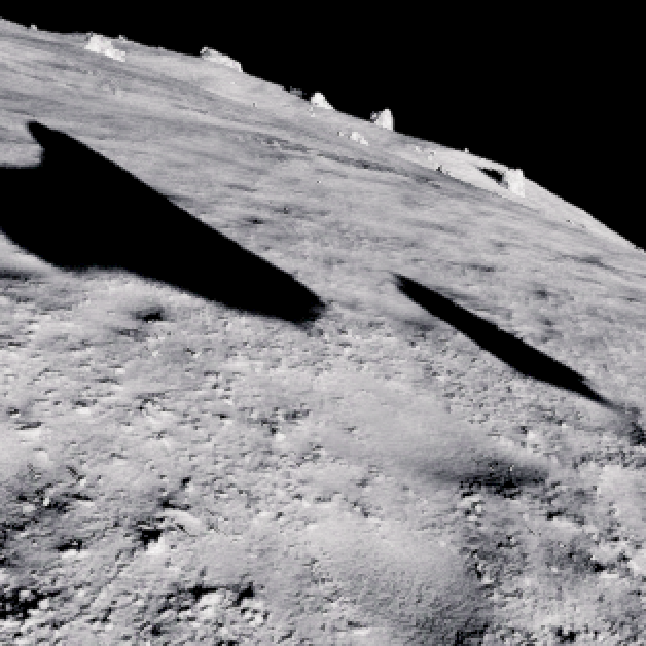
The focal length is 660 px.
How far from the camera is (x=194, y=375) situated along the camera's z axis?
4.58 metres

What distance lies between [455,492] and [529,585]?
0.72 meters

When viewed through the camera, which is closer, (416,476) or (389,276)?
(416,476)

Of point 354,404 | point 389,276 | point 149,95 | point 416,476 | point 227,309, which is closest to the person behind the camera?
point 416,476

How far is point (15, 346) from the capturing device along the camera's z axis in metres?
4.06

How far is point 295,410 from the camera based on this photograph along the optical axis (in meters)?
4.66

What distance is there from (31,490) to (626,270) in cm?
1461

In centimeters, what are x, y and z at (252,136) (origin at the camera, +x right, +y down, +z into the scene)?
(-186, -483, 1645)

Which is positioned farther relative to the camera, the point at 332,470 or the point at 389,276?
the point at 389,276

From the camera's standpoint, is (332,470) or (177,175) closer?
(332,470)

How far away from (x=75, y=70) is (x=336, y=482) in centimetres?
1718

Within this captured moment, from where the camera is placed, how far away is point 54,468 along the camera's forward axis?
129 inches

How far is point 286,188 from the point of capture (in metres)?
12.0

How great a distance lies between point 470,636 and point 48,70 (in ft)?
56.1

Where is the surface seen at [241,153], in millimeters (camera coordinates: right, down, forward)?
(-1775, -3686, 13770)

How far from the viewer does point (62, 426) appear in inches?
140

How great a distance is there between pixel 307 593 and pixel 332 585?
0.16 metres

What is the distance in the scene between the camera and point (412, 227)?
12.2 m

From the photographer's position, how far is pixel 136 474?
346cm

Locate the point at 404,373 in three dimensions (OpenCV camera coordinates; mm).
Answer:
(672, 406, 5920)

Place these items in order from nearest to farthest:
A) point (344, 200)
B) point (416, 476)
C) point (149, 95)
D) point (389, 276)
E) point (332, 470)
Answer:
1. point (332, 470)
2. point (416, 476)
3. point (389, 276)
4. point (344, 200)
5. point (149, 95)

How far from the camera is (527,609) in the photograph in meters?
3.72

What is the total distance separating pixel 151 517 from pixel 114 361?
1.43 m
